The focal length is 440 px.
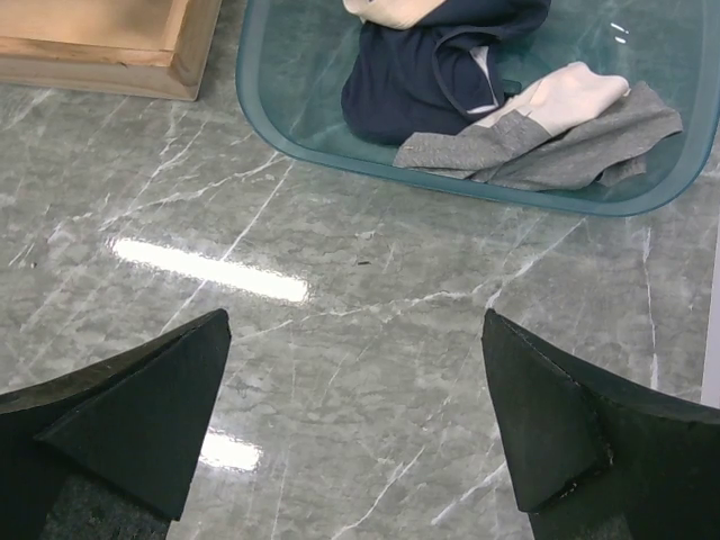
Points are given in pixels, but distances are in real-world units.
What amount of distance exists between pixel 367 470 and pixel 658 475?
32.8cm

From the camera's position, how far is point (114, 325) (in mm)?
387

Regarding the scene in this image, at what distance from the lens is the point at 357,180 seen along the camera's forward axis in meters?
0.41

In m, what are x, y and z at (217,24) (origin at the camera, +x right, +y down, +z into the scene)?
(-0.153, -0.248, 0.446)

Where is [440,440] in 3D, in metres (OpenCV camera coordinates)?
(0.058, 0.140, 0.357)

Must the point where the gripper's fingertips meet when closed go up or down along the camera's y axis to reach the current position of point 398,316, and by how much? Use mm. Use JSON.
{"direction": "down", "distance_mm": 23}

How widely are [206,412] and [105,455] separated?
0.05m

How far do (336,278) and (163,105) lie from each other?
0.803 ft

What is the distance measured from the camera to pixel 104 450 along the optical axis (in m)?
0.08

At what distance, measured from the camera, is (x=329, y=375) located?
0.37 m

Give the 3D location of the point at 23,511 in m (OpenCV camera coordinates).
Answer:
(-0.052, 0.036, 0.066)

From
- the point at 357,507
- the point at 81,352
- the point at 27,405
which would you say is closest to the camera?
the point at 27,405

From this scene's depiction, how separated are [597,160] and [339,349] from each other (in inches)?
10.11

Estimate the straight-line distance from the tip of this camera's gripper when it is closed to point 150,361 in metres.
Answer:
0.07

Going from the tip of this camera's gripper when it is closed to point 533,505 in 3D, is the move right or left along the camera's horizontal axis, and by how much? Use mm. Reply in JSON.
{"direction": "right", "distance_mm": 44}

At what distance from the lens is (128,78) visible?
402 mm

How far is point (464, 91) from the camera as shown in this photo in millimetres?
389

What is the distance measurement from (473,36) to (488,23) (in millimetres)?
17

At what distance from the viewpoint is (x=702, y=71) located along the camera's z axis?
12.86 inches

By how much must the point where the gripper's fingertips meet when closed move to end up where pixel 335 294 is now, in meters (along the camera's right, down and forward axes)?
(-0.023, 0.005, 0.236)

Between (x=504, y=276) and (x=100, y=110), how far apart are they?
0.42m

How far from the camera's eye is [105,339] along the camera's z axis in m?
0.38

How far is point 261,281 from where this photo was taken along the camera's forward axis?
39.0 centimetres

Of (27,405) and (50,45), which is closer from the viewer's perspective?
(27,405)

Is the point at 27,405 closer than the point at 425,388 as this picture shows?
Yes

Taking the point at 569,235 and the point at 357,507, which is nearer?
the point at 357,507

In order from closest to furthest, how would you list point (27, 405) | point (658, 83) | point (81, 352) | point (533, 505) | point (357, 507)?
point (27, 405)
point (533, 505)
point (357, 507)
point (81, 352)
point (658, 83)
